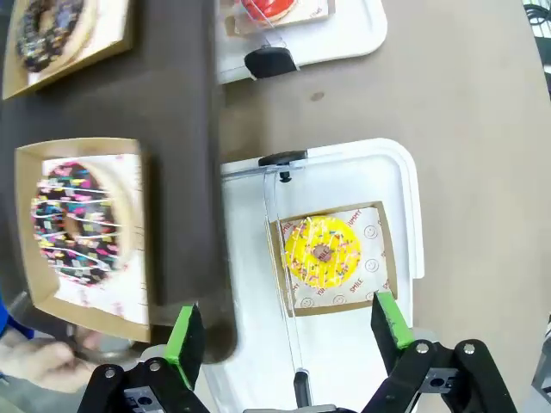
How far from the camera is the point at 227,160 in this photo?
414mm

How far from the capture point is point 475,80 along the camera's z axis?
1.078 ft

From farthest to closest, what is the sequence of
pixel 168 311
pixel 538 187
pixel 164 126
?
pixel 538 187 → pixel 168 311 → pixel 164 126

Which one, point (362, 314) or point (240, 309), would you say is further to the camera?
point (240, 309)

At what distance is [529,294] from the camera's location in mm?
355

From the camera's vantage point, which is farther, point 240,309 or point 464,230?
point 240,309

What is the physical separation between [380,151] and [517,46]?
0.282 meters

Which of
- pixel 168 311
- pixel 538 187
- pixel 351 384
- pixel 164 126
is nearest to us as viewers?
pixel 164 126

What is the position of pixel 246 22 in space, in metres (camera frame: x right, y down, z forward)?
(-0.037, -0.241, 0.349)

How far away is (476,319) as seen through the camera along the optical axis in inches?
14.94

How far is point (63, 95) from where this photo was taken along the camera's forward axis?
0.212m

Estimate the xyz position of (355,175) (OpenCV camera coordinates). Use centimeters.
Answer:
(9.8, -4.3, 37.1)

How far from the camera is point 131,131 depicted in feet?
0.663

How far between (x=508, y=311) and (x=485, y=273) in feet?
0.289

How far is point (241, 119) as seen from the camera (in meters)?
0.401

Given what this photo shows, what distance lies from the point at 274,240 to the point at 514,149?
0.354m

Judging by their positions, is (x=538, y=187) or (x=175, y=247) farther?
(x=538, y=187)

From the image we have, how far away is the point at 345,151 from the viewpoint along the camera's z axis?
0.357 m

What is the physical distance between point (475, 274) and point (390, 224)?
0.509 ft

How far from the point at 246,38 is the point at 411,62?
214mm

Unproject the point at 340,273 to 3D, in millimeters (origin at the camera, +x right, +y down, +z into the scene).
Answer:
(80, 77, 374)

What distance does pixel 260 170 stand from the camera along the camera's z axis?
0.385 metres

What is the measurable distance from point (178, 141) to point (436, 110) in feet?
1.054
